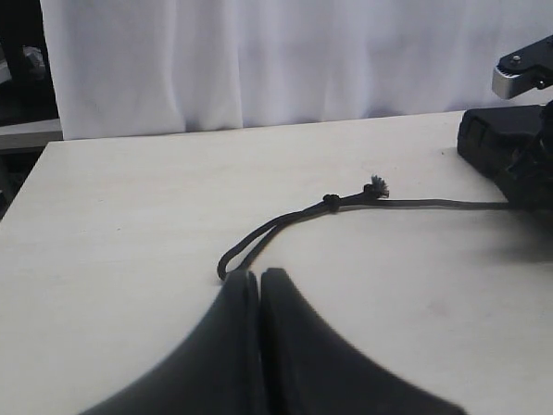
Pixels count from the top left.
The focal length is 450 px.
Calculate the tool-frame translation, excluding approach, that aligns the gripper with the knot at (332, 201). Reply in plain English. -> Aligning the claw with the knot at (332, 201) in the gripper's frame takes 8.1 cm to the right and 10.0 cm down.
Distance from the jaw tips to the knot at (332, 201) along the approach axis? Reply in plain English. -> Measured along the approach axis, the fingertips are short of the knot at (332, 201) by 35.8 cm.
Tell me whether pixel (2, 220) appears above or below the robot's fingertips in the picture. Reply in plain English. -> In the picture, pixel (2, 220) is above the robot's fingertips.
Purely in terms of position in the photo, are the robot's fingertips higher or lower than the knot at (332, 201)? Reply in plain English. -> The robot's fingertips are lower in the photo.
